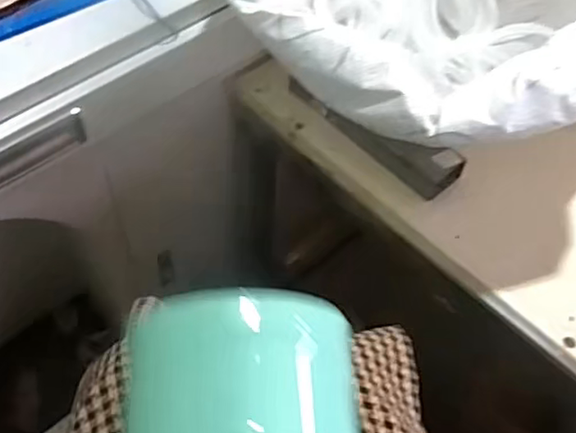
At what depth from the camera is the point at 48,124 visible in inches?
21.48

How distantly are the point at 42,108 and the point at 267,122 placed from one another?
0.238m

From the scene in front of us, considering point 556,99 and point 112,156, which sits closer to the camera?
point 556,99

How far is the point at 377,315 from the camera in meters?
0.909

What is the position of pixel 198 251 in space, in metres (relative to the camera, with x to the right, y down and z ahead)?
(-0.129, 0.049, 0.874)

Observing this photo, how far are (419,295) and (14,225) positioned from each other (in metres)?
0.655

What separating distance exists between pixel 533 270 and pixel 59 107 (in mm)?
446

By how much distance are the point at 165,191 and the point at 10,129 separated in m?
0.271

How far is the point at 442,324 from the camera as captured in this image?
86.0cm

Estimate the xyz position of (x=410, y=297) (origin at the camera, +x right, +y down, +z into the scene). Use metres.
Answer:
(0.165, 0.111, 0.878)

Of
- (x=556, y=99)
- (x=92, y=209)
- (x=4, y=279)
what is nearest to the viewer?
(x=556, y=99)

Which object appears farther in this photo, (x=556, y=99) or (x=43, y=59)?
(x=43, y=59)

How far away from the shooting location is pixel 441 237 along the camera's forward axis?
58.2 centimetres

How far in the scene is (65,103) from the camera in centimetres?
55.1

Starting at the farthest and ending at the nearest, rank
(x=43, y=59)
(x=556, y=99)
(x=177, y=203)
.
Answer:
(x=177, y=203) > (x=43, y=59) > (x=556, y=99)

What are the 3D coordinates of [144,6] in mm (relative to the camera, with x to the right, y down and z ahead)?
(-136, -198, 575)

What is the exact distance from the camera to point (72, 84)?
1.806 feet

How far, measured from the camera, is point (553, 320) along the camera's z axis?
54.0 cm

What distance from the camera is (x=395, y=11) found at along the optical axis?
0.528m

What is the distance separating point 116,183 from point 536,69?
1.498 feet

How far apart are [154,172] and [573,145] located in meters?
0.453

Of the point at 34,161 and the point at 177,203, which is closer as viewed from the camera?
the point at 34,161

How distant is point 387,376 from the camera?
0.487 meters
